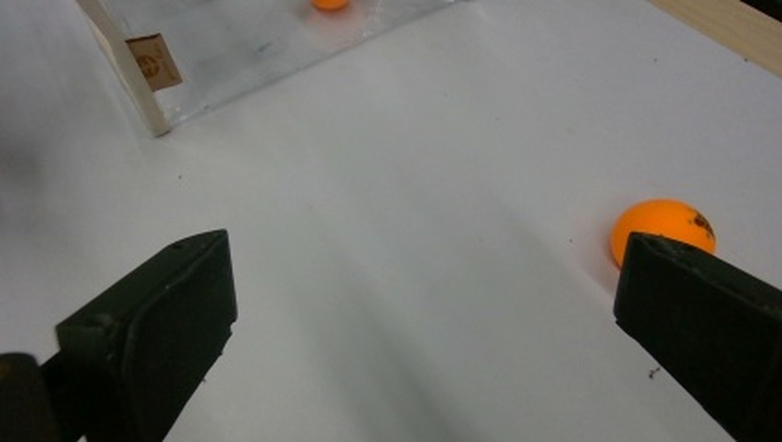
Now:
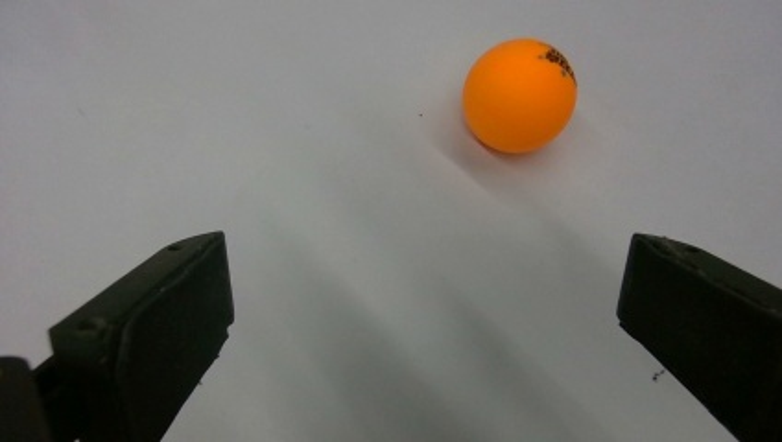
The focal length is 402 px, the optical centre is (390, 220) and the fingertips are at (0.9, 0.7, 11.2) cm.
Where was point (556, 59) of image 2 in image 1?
[702, 224]
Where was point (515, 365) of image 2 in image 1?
out of view
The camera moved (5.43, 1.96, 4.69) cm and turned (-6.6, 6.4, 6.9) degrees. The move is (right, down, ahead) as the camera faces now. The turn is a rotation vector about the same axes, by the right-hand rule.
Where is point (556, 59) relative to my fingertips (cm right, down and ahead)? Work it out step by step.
Match in image 1: (702, 224)
Lens distortion: small
Without the rotation = (702, 224) rotated by (6.6, -6.4, -6.9) degrees = (634, 146)
Disparity in y = 146 - 59 = 87 px
Pixels from centre = 146 - 220 = -74 px
Depth = (focal length * move down - pixels from centre * move ahead) / disparity = (402 * 1.96 - (-74) * 4.69) / 87 = (787.92 - (-347.06)) / 87 = 1134.98 / 87 = 13.0 cm
Right of the camera = (x - centre x) * depth / focal length = (556 - 390) * 13.0 / 402 = 5.4 cm
Down from the camera = (y - centre y) * depth / focal length = (59 - 220) * 13.0 / 402 = -5.2 cm
From the fingertips = (right, down, depth) - fingertips = (5.4, -5.2, 13.0) - (0.9, 0.7, 11.2) = (4.5, -5.9, 1.8) cm
If I closed now, would that point be between the fingertips? no
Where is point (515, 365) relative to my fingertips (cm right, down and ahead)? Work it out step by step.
Match in image 1: out of view, so can't triangulate
Depth by eye ≈ 12.7 cm
Right of the camera = (x - centre x) * depth / focal length = (515 - 390) * 12.7 / 402 = 3.9 cm
Down from the camera = (y - centre y) * depth / focal length = (365 - 220) * 12.7 / 402 = 4.6 cm
From the fingertips = (right, down, depth) - fingertips = (3.9, 4.6, 12.7) - (0.9, 0.7, 11.2) = (3.0, 3.9, 1.5) cm
If I closed now, would that point be between the fingertips? no
